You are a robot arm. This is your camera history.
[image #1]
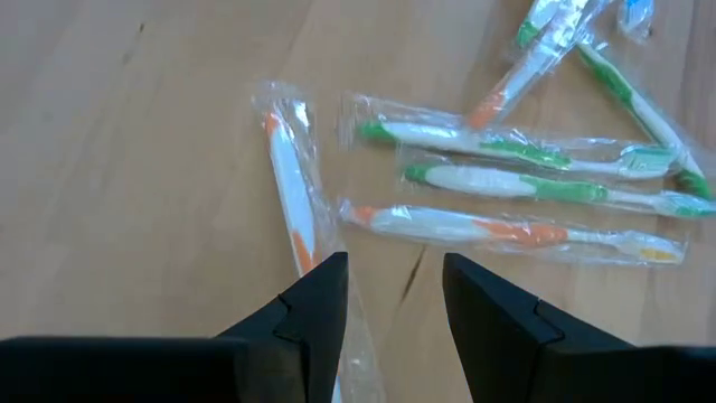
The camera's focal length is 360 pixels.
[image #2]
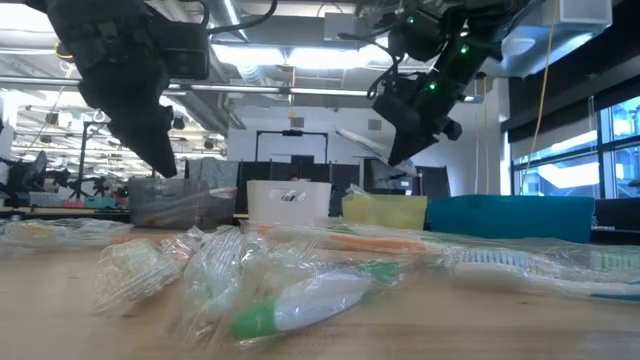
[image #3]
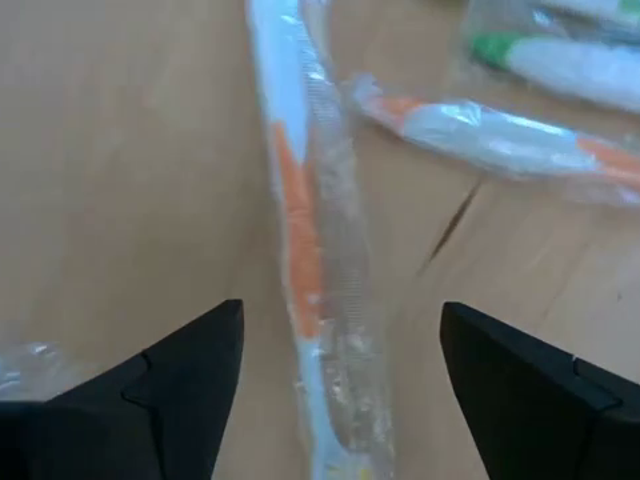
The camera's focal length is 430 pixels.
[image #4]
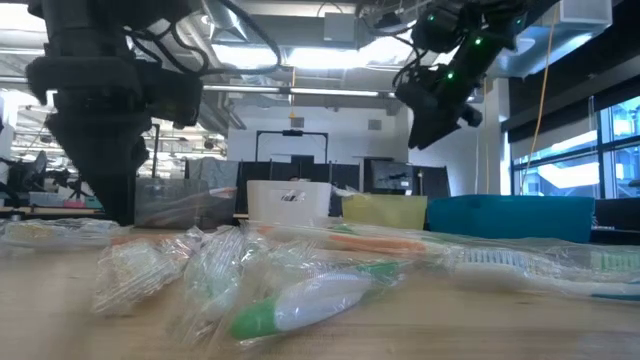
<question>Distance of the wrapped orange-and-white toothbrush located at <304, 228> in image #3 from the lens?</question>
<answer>Looks like 12.5 centimeters.</answer>
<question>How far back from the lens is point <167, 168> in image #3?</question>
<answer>11.9 centimeters.</answer>
